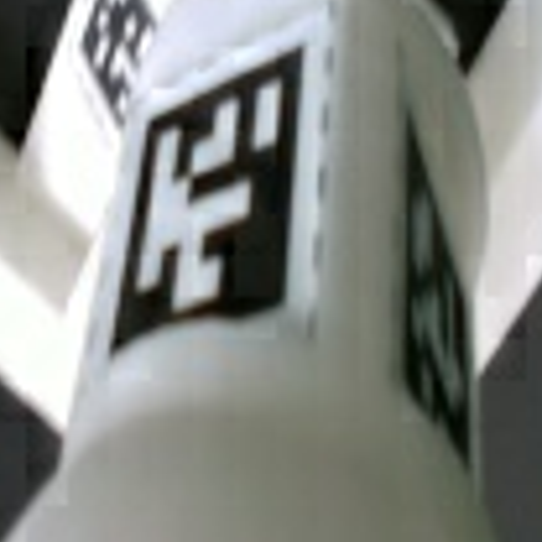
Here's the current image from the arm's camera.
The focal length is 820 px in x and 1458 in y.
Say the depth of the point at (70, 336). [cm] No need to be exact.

22

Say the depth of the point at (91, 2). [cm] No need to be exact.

20

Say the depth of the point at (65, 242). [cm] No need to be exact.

23

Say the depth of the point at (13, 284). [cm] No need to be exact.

21

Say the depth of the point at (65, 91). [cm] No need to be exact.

22

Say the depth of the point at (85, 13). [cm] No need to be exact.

21

